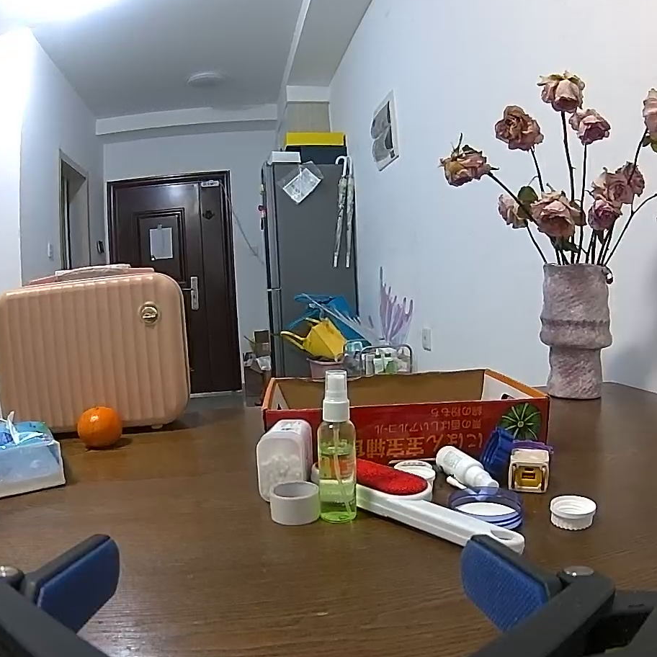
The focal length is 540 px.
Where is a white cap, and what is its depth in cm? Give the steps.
Pixel: (336, 408)
Endpoints: (336, 370), (336, 421)
Apparent size = 421 - 370 = 51 px
Real size ≈ 4.2 cm
Depth = focal length · real size / apparent size = 540 · 4.2 / 51 = 44.5 cm
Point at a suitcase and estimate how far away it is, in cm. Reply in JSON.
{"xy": [72, 346], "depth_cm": 75.4}
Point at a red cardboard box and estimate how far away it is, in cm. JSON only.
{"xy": [400, 415], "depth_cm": 57.5}
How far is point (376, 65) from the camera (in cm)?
242.6
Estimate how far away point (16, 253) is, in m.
2.632
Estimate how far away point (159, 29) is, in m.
2.755
